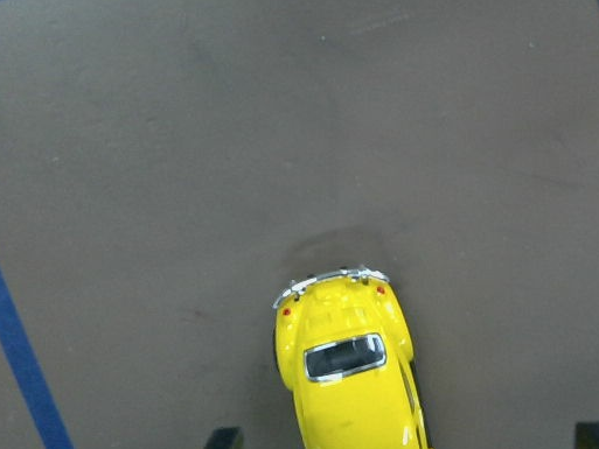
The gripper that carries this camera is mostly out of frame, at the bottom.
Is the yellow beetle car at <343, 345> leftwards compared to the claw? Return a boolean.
True
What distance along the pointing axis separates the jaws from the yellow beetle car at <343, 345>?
0.6 inches.
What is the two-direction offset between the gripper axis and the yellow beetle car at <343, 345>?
Left by 0.7 inches / up by 0.9 inches.
